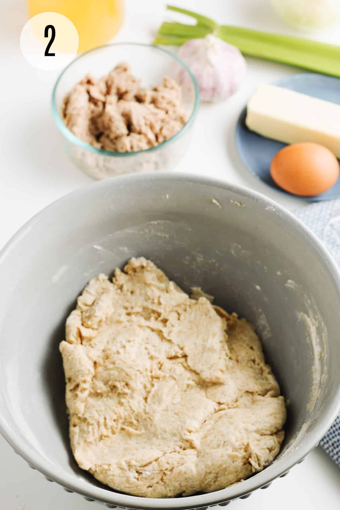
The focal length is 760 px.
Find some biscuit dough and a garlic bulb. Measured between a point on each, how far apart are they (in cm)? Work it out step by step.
Biscuit dough: at (166, 388), depth ~ 50.5 cm
Garlic bulb: at (212, 67), depth ~ 66.1 cm
Offset in the image plane ~ 25.5 cm
Depth offset = 66.1 - 50.5 = 15.6 cm
Straight-line distance = sqrt(offset in the image plane**2 + depth offset**2) = sqrt(25.5**2 + 15.6**2) = 29.9 cm
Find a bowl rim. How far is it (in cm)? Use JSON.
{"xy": [112, 152], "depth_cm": 60.0}
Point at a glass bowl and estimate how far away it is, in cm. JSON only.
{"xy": [150, 77], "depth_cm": 68.6}
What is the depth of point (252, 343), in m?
0.538
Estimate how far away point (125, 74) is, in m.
0.640
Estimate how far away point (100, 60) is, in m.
0.669
